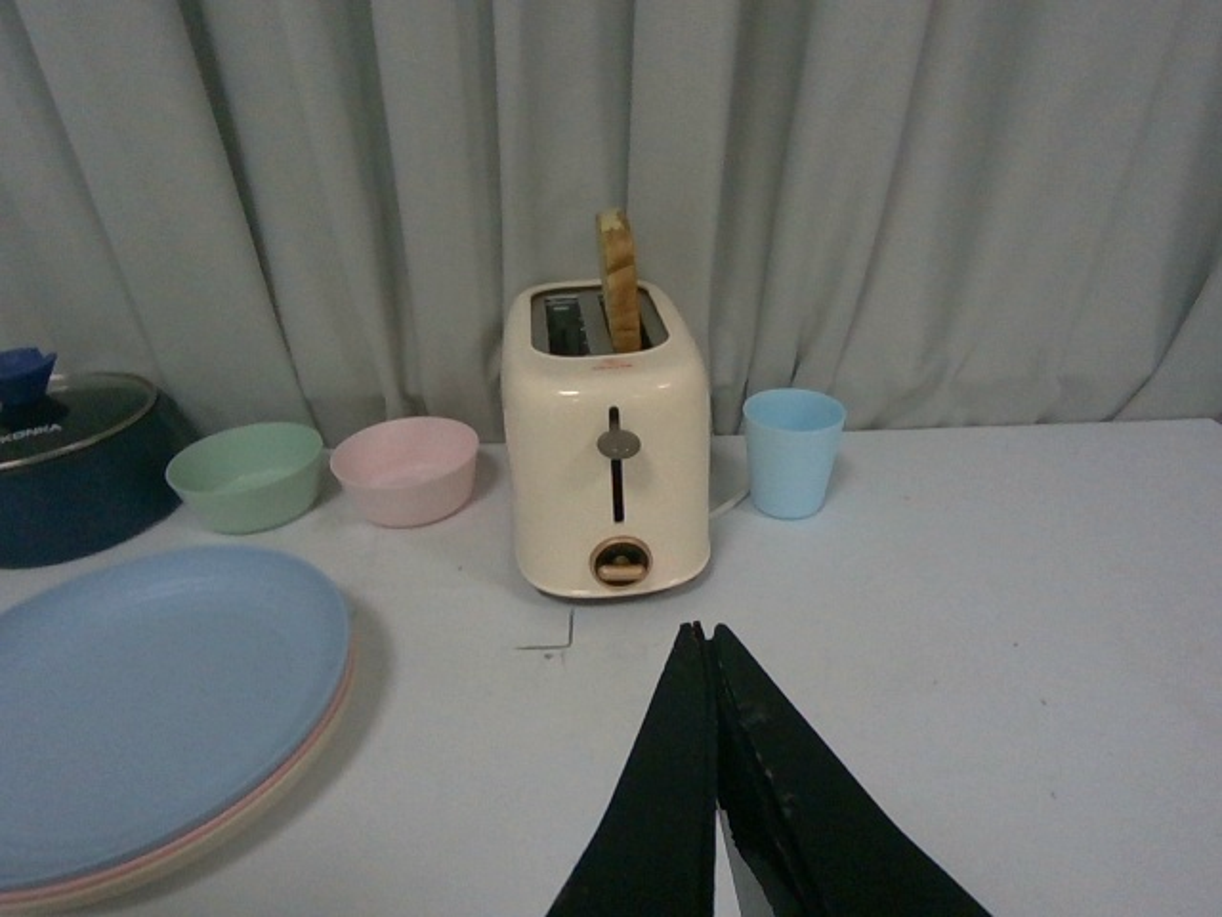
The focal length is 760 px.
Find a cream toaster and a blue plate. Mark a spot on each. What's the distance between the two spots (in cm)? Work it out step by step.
Cream toaster: pixel (604, 425), depth ~ 44.9 cm
Blue plate: pixel (163, 677), depth ~ 46.3 cm
Offset in the image plane ~ 31.2 cm
Depth offset = 46.3 - 44.9 = 1.4 cm
Total distance = sqrt(offset in the image plane**2 + depth offset**2) = sqrt(31.2**2 + 1.4**2) = 31.2 cm
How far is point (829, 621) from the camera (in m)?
0.495
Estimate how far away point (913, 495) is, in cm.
62.3
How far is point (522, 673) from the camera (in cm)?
46.2
